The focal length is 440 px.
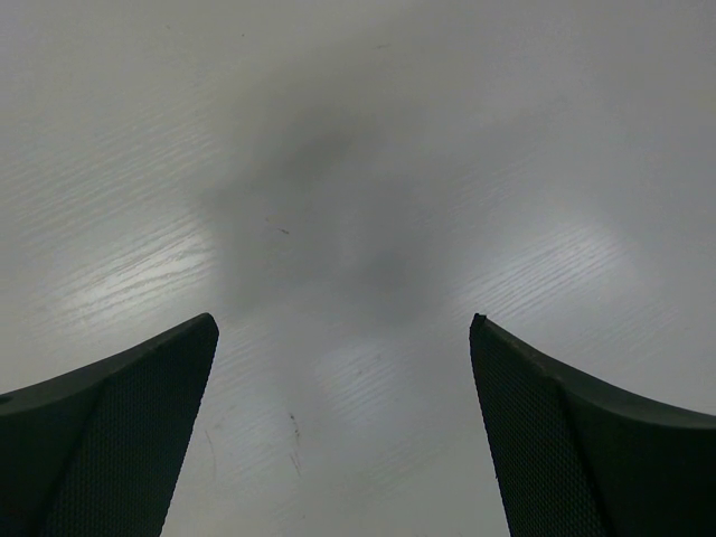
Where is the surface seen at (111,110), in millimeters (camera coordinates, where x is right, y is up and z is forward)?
(-130, 86, 230)

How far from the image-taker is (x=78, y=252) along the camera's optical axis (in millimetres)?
239

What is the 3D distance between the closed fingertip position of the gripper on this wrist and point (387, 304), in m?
0.135

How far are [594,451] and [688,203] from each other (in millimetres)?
328

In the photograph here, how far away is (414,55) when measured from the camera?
256 mm

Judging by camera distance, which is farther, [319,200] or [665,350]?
[665,350]

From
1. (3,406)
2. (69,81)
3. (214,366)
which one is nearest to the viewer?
(3,406)

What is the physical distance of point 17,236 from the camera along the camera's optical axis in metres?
0.232

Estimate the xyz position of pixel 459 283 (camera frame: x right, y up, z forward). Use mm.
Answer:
(67, -7, 289)

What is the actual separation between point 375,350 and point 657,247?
8.66 inches

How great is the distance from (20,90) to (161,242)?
0.100 metres

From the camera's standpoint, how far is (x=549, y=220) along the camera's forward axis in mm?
295

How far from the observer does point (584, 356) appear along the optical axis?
321 millimetres

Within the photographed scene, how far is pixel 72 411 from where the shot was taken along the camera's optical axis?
75mm

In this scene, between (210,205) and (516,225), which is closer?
(210,205)

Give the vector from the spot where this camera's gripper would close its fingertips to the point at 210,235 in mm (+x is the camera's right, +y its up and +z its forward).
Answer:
(-78, 38, 103)

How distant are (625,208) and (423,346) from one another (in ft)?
0.566

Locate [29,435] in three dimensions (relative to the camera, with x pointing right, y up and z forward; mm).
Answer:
(-49, -24, 65)

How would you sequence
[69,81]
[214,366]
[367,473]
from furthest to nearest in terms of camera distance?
[367,473] → [214,366] → [69,81]

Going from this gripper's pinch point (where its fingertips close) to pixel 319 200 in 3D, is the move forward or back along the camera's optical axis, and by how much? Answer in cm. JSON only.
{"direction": "forward", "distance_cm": 11.1}

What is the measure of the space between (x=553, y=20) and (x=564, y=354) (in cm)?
22.2

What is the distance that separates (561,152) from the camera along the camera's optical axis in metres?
0.287

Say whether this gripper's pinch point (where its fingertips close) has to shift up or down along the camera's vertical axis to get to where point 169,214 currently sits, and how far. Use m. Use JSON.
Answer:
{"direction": "up", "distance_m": 0.049}

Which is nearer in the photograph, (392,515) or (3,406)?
(3,406)

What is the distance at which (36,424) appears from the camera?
0.067 m

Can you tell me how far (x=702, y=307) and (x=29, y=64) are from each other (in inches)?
18.31

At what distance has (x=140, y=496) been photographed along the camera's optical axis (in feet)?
0.322
